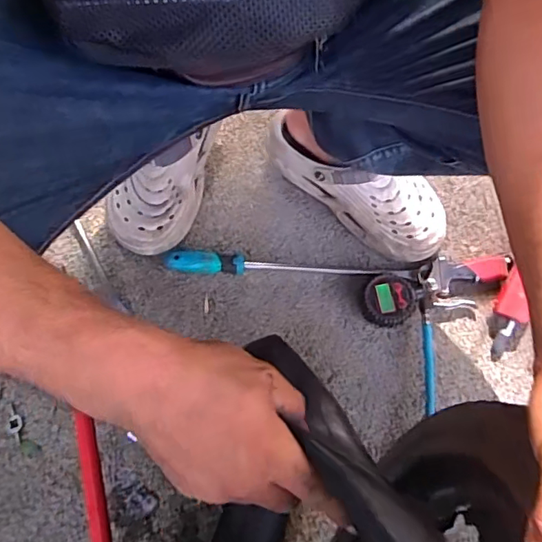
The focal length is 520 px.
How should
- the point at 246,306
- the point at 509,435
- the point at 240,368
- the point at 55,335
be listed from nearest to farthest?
the point at 55,335
the point at 240,368
the point at 509,435
the point at 246,306

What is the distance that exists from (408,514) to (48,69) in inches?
15.52

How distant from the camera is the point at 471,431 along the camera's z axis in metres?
0.408

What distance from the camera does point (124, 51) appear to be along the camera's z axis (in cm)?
34.6

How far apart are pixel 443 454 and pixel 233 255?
1.288 ft

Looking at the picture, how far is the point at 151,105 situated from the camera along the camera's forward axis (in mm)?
420

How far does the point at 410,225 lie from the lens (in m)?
0.689

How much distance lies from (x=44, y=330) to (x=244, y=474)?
0.135 meters

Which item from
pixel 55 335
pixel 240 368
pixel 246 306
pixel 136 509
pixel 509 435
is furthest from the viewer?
pixel 246 306

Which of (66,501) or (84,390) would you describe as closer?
(84,390)

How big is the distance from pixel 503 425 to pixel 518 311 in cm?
32.7

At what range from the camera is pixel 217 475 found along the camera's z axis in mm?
298

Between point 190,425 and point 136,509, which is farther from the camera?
point 136,509

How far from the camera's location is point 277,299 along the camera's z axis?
713 mm

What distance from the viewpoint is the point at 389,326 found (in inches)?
26.95

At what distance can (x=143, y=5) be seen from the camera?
324 millimetres

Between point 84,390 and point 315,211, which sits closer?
point 84,390

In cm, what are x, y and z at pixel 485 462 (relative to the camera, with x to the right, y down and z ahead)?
(16.1, 14.3, 38.7)

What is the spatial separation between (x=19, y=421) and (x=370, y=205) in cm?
51.9

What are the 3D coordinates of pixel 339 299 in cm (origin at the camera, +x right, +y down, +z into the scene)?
(9.5, 4.0, 71.2)

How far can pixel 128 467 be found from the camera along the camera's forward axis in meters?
0.641

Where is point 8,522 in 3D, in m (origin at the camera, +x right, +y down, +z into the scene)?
(-0.304, 0.292, 0.618)

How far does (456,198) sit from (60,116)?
1.863ft
